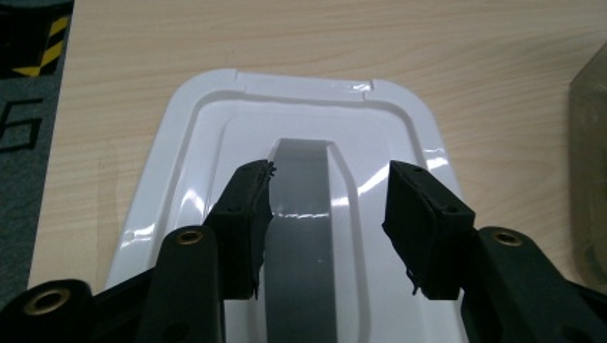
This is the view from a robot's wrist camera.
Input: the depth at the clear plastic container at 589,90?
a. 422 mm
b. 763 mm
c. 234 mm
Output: c
